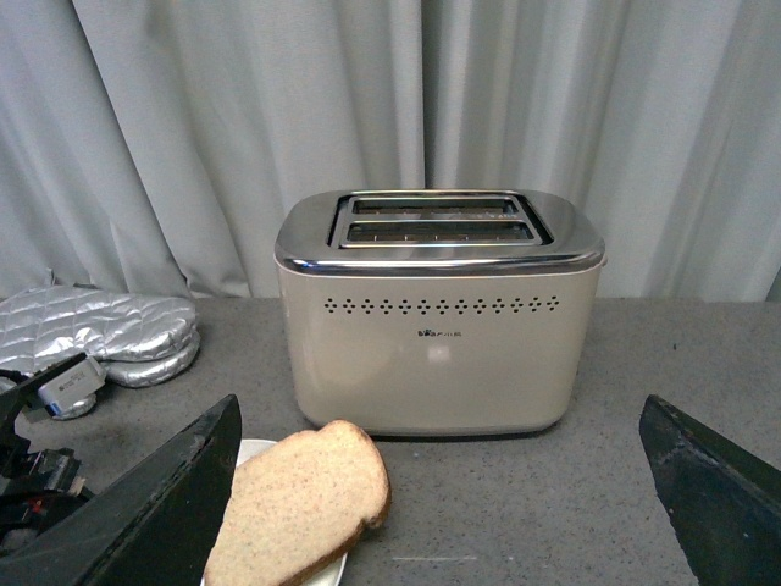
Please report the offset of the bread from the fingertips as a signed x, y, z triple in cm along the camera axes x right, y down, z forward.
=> (-7.0, 12.2, 25.3)
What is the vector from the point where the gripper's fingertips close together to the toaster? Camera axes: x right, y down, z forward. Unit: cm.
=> (2.5, -1.8, 24.7)
